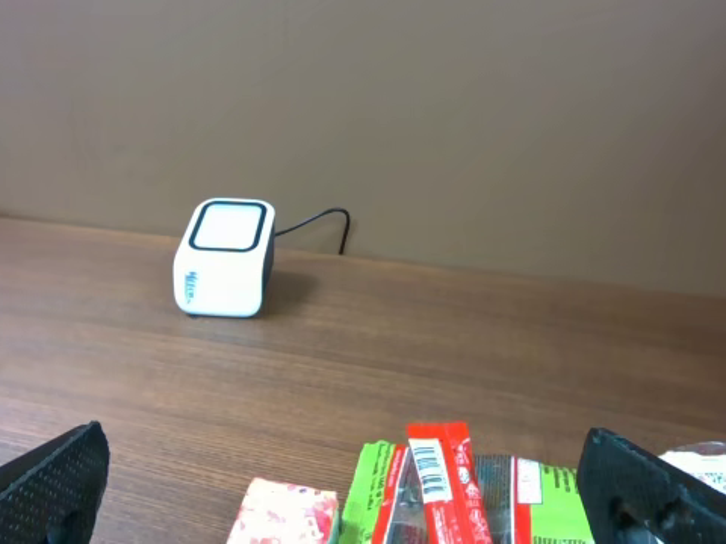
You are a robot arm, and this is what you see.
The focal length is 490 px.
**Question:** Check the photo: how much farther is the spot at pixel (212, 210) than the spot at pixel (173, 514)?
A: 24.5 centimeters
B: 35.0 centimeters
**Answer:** A

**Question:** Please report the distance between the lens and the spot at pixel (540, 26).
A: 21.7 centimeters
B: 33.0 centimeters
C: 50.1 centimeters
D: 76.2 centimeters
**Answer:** C

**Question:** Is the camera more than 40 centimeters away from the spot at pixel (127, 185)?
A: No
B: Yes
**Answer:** B

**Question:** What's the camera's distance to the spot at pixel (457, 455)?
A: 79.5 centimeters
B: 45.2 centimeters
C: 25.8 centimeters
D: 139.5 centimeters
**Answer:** C

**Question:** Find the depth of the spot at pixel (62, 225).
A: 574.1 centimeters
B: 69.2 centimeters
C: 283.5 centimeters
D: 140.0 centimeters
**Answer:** B

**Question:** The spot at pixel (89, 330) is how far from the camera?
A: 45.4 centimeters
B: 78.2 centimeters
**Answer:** A

